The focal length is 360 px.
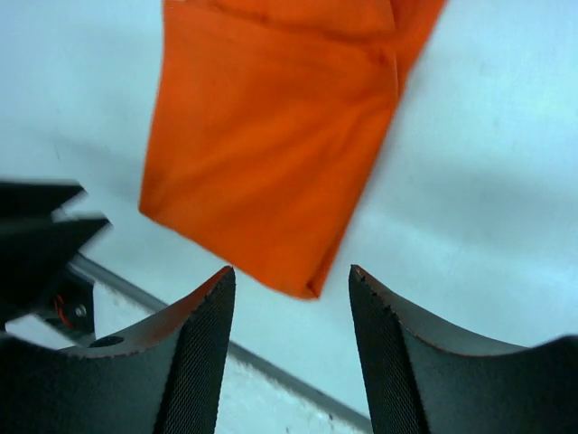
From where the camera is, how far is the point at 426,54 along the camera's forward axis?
217mm

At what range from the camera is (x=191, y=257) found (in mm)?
352

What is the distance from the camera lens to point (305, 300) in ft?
0.97

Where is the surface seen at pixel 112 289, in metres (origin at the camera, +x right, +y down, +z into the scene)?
(-0.219, 0.080, 0.420)

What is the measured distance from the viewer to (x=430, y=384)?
0.06 m

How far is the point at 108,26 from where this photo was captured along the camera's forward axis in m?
0.34

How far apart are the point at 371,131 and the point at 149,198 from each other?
219 mm

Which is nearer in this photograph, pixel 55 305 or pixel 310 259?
pixel 310 259

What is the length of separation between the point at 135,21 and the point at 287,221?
23.6 cm

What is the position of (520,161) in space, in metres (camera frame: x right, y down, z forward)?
(0.131, -0.036, 0.206)

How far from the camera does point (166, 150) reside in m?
0.31

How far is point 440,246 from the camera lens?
0.780 ft

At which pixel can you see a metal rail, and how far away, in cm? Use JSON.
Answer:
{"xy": [137, 293], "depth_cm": 40.7}

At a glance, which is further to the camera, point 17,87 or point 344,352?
point 17,87

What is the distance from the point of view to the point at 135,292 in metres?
0.41

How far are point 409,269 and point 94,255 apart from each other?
0.37 m

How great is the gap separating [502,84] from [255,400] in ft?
1.07
